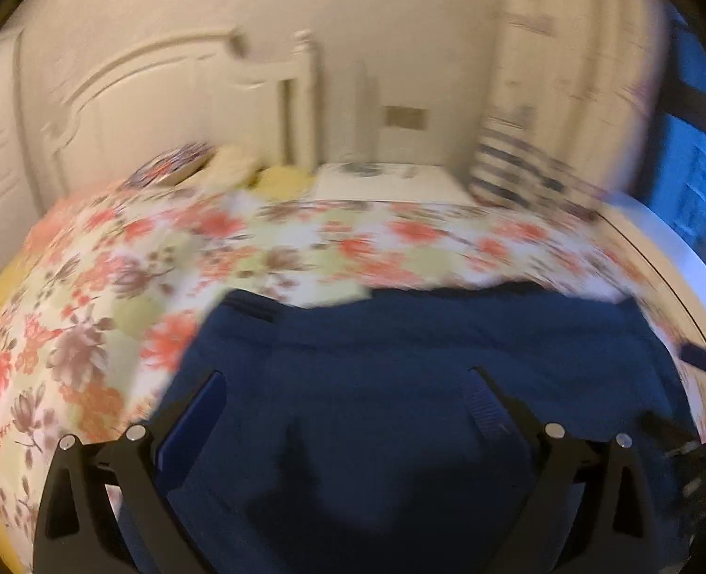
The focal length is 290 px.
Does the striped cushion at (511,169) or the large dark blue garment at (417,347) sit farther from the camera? Probably the striped cushion.
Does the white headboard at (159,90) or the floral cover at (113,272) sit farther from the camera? Probably the white headboard.
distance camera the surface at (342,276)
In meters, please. About 0.318 meters from the camera.
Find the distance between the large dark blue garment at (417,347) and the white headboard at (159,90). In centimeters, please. Around 128.9 centimeters, point to point.
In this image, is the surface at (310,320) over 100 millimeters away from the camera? Yes
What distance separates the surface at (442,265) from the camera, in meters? The camera is 0.336 meters from the surface at (442,265).
